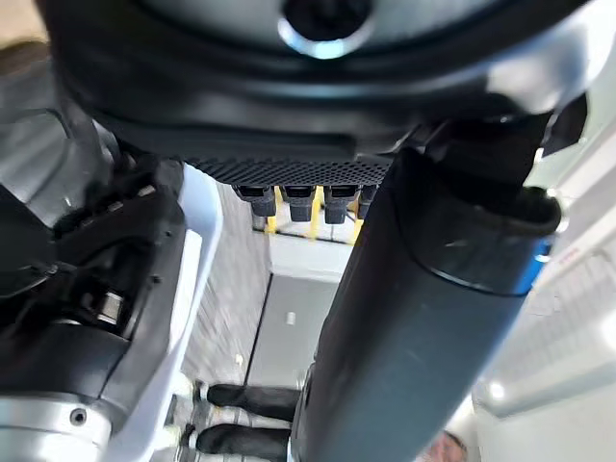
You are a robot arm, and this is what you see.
How much more depth does the spot at (x=74, y=126) have than the spot at (x=239, y=44)?
21.5 centimetres.
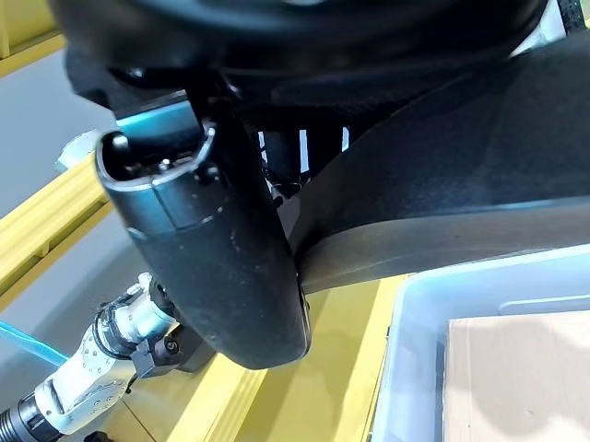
How much more depth does the spot at (x=65, y=398) have than the spot at (x=202, y=323)?
20.9 centimetres.
